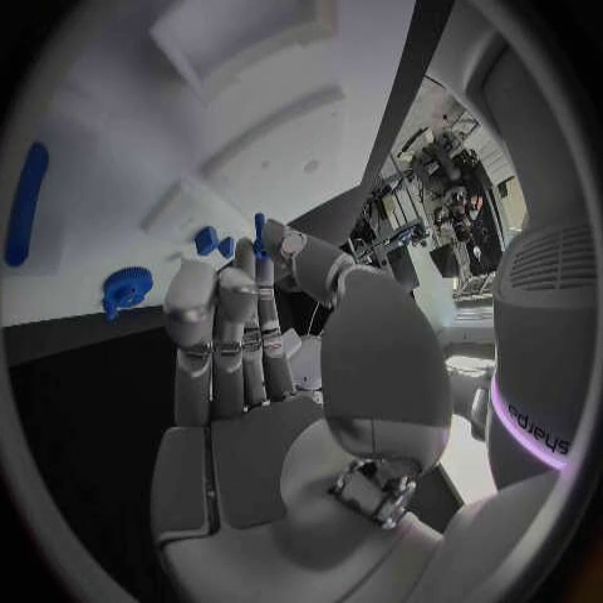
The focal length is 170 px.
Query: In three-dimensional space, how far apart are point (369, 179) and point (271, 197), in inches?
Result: I'd say 6.7 inches.
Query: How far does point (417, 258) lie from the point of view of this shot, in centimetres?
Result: It's 287.4 centimetres away.
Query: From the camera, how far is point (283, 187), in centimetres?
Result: Somewhere near 16.1 centimetres.
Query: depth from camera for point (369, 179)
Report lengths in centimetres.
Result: 22.9 centimetres, roughly.
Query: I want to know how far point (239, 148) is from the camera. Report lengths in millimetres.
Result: Roughly 95 millimetres.
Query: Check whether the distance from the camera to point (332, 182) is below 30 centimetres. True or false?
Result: True
